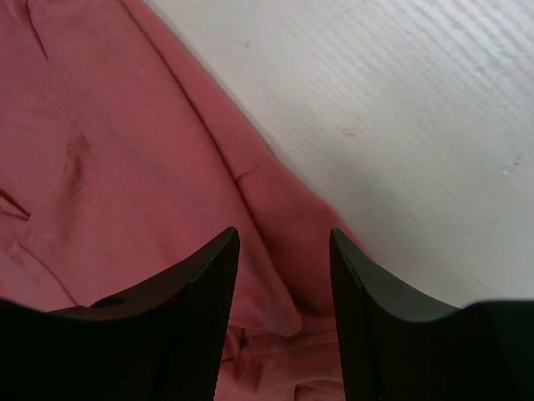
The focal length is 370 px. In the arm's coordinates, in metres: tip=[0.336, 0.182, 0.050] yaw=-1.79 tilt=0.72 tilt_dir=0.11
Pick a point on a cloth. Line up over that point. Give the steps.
Cloth: pixel (131, 160)
Where the gripper would land: (305, 214)
Offset right in the image ≈ -0.098 m
Offset up in the image ≈ 0.024 m
Image right, in the arm's axes = (cos(yaw), sin(yaw)) = (cos(-1.79), sin(-1.79)) = (-0.217, -0.976)
Image up, in the arm's axes = (-sin(yaw), cos(yaw)) = (0.976, -0.217)
Move = offset right × image right + offset up × image up = -0.098 × (-0.217, -0.976) + 0.024 × (0.976, -0.217) = (0.045, 0.090) m
Goal = tip + move = (0.336, 0.182) + (0.045, 0.090) = (0.381, 0.272) m
Length of the move = √(0.045² + 0.090²) = 0.101 m
Lined up already (within 0.02 m)? 0.101 ≥ 0.02, so no
